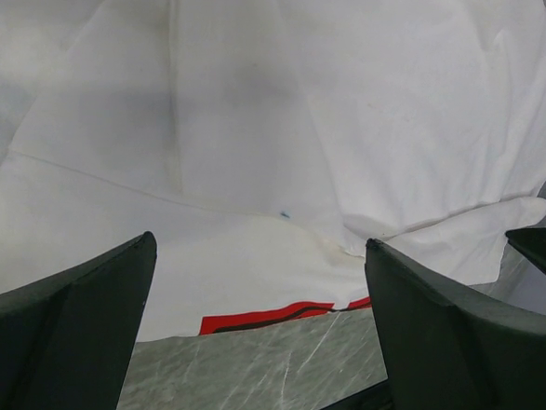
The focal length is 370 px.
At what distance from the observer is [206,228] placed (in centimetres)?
25.9

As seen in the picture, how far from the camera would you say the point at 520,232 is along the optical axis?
498 millimetres

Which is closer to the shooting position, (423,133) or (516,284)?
(423,133)

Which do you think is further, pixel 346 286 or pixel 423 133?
pixel 346 286

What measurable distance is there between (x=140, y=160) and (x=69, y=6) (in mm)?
82

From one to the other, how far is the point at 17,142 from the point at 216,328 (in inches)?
8.06

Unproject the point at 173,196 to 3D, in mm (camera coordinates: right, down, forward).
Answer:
(-64, -6, 234)

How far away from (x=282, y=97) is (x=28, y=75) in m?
0.140

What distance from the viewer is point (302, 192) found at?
288 mm

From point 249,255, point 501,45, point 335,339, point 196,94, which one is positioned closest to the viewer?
point 196,94

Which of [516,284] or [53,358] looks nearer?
[53,358]

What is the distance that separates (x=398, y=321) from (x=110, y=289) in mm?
87

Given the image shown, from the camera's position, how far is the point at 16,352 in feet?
0.232

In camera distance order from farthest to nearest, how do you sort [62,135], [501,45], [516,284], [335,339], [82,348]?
[516,284], [335,339], [501,45], [62,135], [82,348]

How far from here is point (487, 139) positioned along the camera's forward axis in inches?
15.07

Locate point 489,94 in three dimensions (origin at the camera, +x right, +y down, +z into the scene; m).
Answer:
(0.210, -0.107, 0.347)

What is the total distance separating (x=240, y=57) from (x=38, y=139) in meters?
0.116

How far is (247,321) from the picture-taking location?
12.76 inches

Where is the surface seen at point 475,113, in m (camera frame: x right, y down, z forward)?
(0.198, -0.089, 0.351)

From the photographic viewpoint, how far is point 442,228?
0.420 meters

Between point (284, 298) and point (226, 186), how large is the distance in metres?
0.136

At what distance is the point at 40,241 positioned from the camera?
20.6 cm

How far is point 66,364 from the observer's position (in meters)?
0.087
